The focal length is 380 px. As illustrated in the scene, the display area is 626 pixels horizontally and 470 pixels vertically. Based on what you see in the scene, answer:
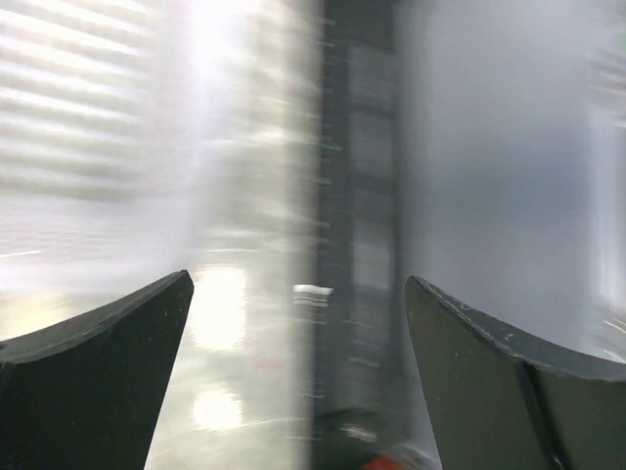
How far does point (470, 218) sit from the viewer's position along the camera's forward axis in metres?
0.422

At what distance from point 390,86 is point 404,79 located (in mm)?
20

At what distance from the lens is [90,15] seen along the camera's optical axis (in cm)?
25.4

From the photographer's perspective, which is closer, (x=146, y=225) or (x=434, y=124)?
(x=146, y=225)

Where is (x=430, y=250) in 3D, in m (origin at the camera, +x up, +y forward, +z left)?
(-0.013, 0.395, -0.123)

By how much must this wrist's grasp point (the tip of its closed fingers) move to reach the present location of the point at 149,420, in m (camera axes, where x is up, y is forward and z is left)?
(-0.038, -0.034, 0.043)

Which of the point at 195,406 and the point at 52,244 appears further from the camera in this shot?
the point at 195,406

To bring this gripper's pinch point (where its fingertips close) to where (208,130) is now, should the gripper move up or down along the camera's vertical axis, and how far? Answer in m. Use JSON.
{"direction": "up", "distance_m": 0.099}

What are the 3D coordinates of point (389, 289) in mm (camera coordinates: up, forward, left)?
(-50, 371, -76)

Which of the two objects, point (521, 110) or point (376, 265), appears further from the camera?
point (521, 110)

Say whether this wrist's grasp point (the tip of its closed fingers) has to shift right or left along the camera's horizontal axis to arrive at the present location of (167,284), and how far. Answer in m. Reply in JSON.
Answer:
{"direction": "left", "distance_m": 0.043}

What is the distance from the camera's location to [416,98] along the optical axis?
38.4 centimetres

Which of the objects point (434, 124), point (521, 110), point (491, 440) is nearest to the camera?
point (491, 440)

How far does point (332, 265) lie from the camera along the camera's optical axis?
1.125 ft

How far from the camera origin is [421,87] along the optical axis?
387 millimetres

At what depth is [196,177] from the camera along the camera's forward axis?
0.289 m

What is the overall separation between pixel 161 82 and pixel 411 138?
0.769 feet

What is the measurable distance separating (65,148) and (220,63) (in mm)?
127

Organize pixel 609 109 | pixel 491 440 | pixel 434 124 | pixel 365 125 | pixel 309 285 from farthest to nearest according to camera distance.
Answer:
1. pixel 609 109
2. pixel 434 124
3. pixel 365 125
4. pixel 309 285
5. pixel 491 440

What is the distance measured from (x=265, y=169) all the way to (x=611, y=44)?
22.34 inches

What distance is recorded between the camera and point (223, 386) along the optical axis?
302 mm

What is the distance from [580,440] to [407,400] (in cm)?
35.5

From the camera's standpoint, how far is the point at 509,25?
1.465 feet

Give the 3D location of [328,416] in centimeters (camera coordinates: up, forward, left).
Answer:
(-16.1, 34.2, -1.5)

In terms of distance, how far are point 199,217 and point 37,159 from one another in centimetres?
10.8

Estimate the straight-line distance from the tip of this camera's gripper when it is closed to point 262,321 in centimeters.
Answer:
17.8

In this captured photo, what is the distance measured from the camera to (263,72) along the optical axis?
0.314 meters
